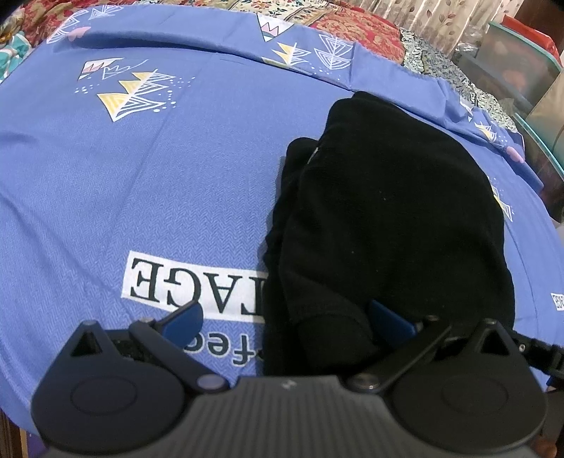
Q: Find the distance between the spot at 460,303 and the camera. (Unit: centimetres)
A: 12.6 centimetres
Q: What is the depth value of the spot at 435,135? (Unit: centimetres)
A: 15.3 centimetres
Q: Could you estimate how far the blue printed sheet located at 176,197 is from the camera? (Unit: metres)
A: 0.175 metres
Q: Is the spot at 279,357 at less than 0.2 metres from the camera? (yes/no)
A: yes
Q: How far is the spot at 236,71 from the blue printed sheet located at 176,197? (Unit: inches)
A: 10.4 inches
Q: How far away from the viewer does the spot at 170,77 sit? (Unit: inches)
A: 10.5 inches
